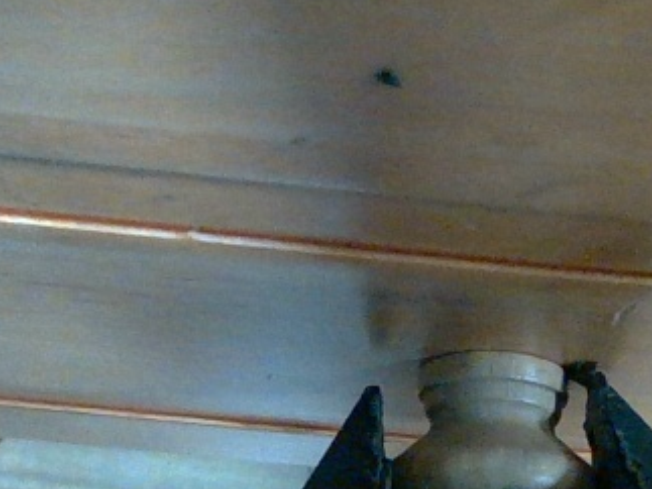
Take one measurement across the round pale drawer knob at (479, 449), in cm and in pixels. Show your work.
Actual size ≈ 1.9 cm
Endpoints: (406, 449), (572, 449)
Size in the image = 572 - 406 = 166 px
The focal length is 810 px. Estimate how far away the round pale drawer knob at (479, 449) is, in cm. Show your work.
Distance = focal length * actual size / size in the image = 810 * 1.9 / 166 = 9.3 cm
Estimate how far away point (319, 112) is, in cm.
5.8
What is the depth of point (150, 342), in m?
0.095
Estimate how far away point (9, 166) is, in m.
0.064
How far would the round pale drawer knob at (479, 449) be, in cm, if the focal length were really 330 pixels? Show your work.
Distance = focal length * actual size / size in the image = 330 * 1.9 / 166 = 3.8 cm
